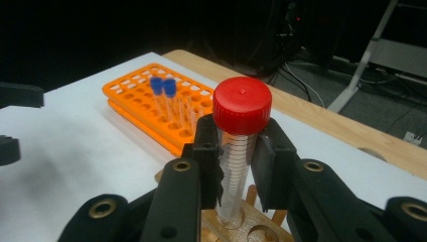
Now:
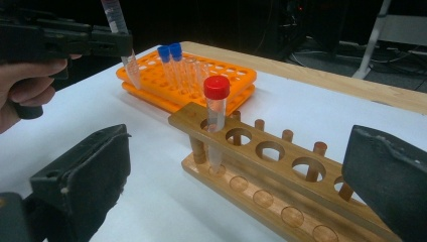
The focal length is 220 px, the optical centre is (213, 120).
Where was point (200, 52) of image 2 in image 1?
[195, 66]
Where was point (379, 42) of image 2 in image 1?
[369, 63]
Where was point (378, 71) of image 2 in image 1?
[365, 90]
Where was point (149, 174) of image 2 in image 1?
hidden
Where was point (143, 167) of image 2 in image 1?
hidden
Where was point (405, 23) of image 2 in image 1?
[395, 50]
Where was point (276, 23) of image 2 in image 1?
[273, 32]
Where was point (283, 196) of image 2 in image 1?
out of view
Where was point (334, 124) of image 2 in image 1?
hidden
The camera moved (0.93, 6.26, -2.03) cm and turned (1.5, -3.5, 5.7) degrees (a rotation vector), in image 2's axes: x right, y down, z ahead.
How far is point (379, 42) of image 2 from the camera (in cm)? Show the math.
In image 1: (369, 63)
Lens distortion: small
With the camera's turn undone = (369, 63) rotated by (-1.5, 3.5, -5.7) degrees = (382, 50)
Parallax in y = 50 - 42 = 8 px, too small to triangulate
Depth by eye: about 175.3 cm
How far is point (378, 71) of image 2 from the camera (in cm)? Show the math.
In image 1: (365, 90)
Lens distortion: small
With the camera's turn undone = (365, 90) rotated by (-1.5, 3.5, -5.7) degrees = (381, 78)
Parallax in y = 78 - 71 = 7 px, too small to triangulate
Depth by eye: about 153.7 cm
